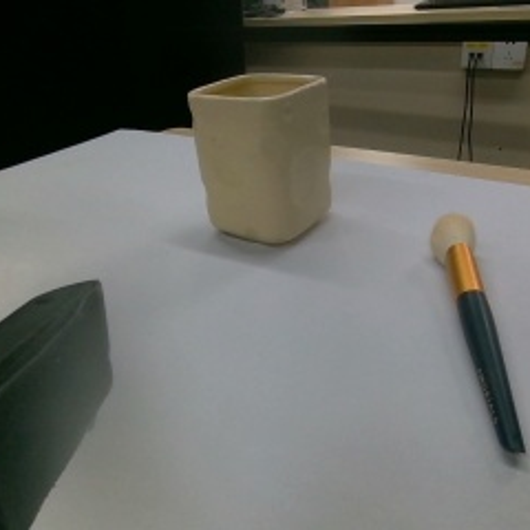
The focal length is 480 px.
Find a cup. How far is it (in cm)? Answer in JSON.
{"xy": [261, 115], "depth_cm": 30.4}
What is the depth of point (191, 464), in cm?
20.0
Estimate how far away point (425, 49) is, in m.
1.414
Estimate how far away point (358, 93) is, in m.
1.583
